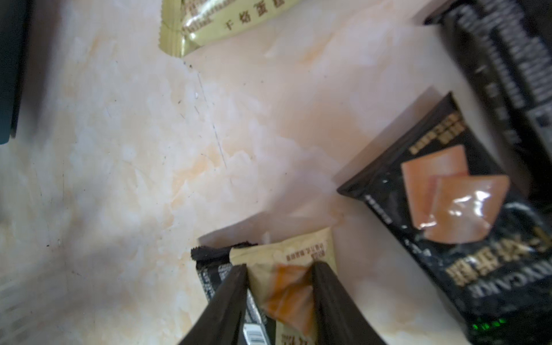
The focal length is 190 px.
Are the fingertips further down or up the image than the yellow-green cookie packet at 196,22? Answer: The fingertips are further down in the image.
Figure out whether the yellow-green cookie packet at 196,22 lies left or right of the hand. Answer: I'd say left.
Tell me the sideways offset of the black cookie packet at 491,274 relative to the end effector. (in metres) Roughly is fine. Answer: 0.07 m to the right, roughly.
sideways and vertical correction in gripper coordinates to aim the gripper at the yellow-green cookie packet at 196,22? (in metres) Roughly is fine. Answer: It's 0.04 m to the left and 0.10 m up in the gripper's frame.
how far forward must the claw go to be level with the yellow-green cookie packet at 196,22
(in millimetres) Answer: Around 42 mm to go.
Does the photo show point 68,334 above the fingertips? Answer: No.
